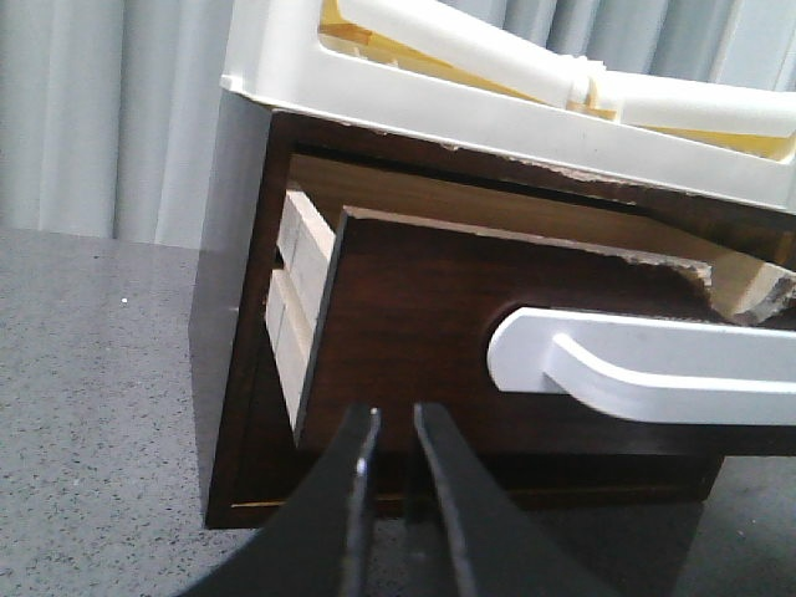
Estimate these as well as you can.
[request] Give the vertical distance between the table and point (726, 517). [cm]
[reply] about 0.0 centimeters
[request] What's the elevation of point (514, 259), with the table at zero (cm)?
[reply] about 18.7 centimeters
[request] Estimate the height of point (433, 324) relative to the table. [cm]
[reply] about 16.3 centimeters
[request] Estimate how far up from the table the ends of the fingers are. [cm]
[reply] about 16.4 centimeters
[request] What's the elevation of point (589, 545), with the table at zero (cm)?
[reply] about 0.0 centimeters
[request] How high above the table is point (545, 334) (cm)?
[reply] about 16.6 centimeters
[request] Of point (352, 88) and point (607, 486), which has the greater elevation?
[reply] point (352, 88)
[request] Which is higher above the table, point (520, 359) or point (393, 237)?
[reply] point (393, 237)
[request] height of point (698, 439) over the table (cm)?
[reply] about 12.8 centimeters
